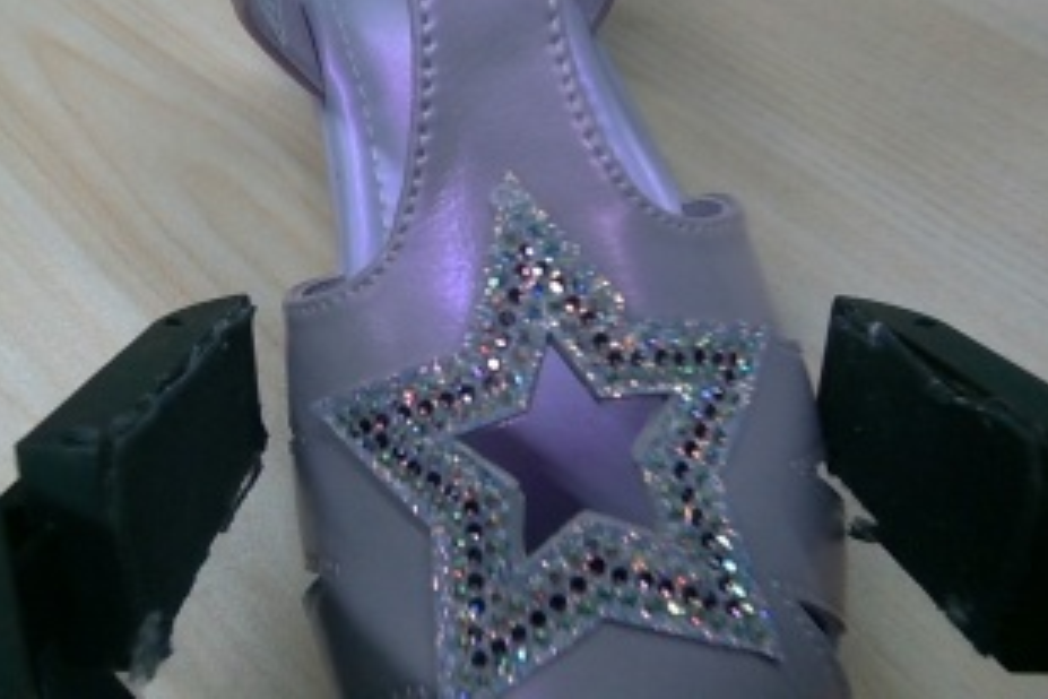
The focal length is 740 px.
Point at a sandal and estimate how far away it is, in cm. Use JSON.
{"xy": [571, 507], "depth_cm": 7.3}
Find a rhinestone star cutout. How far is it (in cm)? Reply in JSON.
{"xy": [656, 578], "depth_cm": 7.0}
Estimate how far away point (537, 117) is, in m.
0.083
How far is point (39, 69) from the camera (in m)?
0.150
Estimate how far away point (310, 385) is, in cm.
8.1
